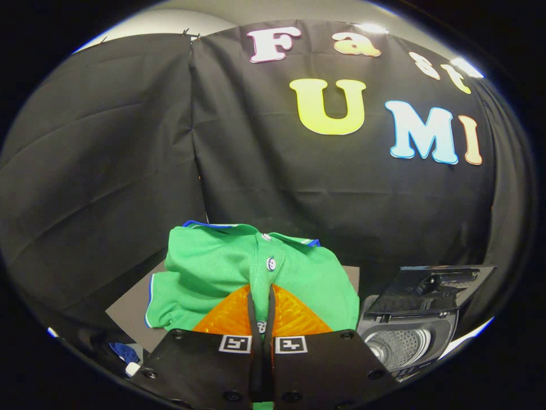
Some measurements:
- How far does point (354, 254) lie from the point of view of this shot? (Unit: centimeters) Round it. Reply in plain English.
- Roughly 88 centimetres.
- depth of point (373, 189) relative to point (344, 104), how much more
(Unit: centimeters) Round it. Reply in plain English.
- Point (373, 189) is farther by 10 centimetres.
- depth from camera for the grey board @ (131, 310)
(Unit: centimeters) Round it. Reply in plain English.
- Somewhere near 20 centimetres.
